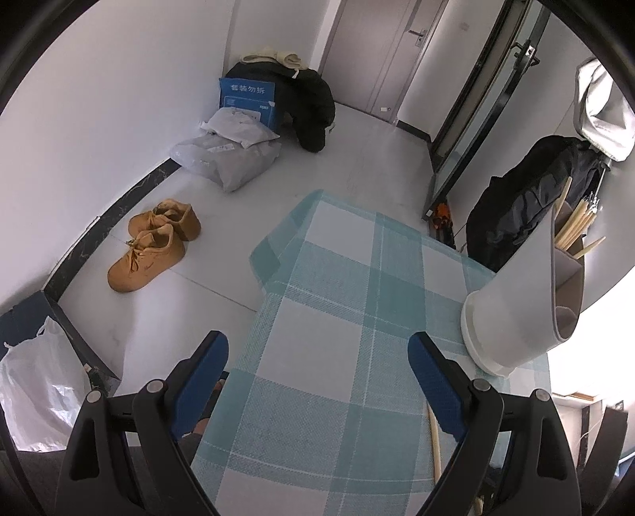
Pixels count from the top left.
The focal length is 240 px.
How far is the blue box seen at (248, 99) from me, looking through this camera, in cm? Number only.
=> 89.7
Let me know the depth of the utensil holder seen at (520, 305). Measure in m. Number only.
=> 0.159
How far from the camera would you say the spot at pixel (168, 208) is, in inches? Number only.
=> 25.3
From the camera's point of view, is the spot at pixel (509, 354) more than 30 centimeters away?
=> No
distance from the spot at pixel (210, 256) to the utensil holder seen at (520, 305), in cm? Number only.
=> 74.1
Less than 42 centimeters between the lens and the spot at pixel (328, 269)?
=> Yes
